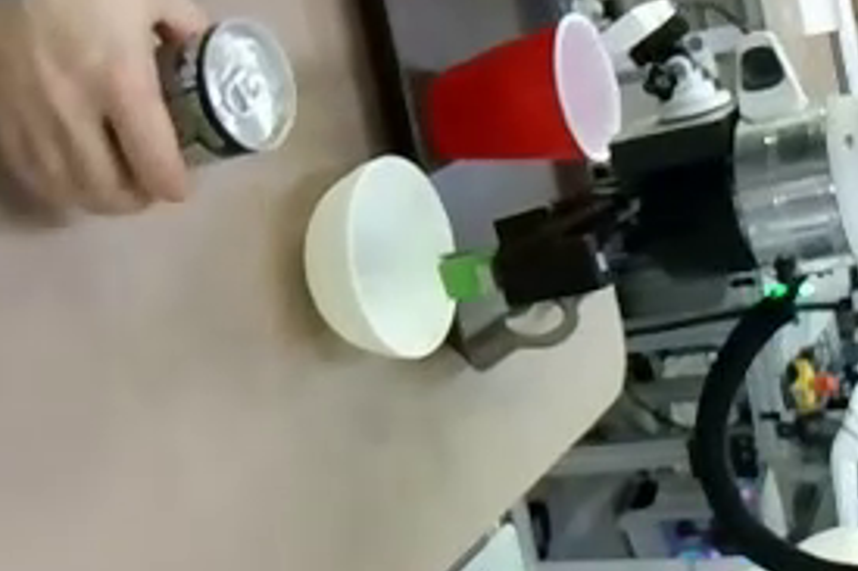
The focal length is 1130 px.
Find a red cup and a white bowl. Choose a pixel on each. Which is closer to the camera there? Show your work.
Red cup: at (535, 98), depth ≈ 70.4 cm
White bowl: at (375, 241), depth ≈ 60.7 cm
Compare the depths: 60.7 < 70.4
Answer: white bowl
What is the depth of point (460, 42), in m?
0.82
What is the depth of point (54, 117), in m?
0.38
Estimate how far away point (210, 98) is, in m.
0.40
